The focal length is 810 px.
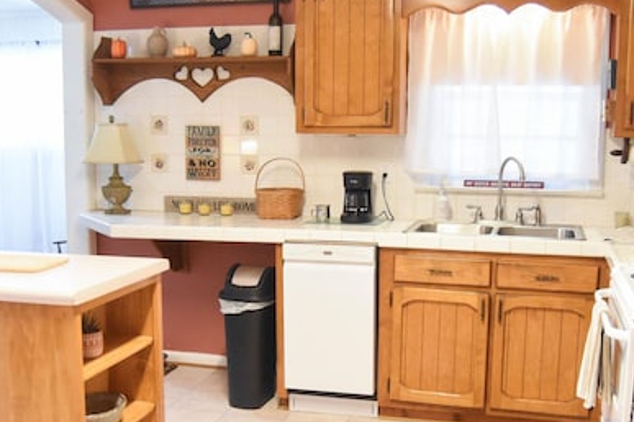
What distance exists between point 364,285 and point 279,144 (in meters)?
1.12

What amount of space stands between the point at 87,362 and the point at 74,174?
7.77ft

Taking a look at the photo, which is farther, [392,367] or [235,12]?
[235,12]

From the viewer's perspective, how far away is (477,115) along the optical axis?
13.8 feet

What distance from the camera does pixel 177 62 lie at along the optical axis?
15.1 feet

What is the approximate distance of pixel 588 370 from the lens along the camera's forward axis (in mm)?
2902

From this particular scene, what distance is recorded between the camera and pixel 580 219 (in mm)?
4135

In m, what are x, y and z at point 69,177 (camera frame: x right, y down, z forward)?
(-1.46, -0.20, 4.85)

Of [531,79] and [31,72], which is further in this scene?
[31,72]

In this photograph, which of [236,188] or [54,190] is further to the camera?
[54,190]

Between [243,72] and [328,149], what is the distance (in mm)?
648

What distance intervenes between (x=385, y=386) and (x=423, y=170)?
3.83ft

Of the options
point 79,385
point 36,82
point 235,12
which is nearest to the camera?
point 79,385

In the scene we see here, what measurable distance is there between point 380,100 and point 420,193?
602 millimetres

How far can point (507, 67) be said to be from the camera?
13.6ft

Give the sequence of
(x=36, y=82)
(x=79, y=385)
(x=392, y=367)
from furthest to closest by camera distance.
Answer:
(x=36, y=82) > (x=392, y=367) > (x=79, y=385)

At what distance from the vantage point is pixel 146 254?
15.9ft

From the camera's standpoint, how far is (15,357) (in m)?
2.53

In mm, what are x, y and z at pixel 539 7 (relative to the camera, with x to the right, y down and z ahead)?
(1101, -1005, 4050)

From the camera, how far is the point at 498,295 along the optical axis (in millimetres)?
3702

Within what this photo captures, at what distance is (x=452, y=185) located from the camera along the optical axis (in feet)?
14.1

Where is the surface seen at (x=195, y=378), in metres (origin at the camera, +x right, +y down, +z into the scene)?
(-0.68, 0.95, 4.56)

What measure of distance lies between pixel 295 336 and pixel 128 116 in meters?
1.76
